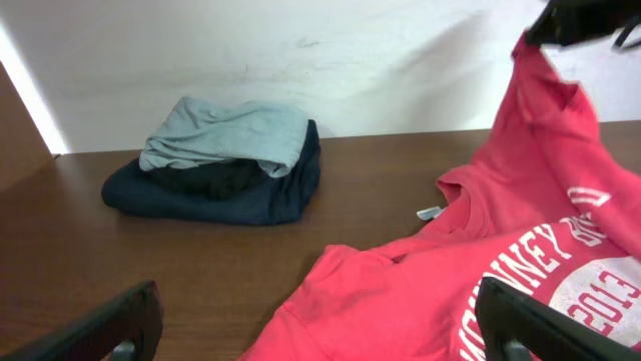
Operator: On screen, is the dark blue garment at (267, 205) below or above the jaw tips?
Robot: Above.
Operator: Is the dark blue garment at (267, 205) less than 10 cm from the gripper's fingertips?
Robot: No.
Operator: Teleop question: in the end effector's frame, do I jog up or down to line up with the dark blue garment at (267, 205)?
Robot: down
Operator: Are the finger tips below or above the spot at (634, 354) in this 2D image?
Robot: Above.
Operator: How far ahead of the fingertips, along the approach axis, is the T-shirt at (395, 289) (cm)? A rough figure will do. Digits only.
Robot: 13
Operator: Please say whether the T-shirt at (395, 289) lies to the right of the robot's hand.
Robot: Yes.
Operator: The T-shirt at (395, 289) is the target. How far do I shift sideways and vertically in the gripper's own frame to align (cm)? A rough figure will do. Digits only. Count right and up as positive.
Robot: [6, -13]
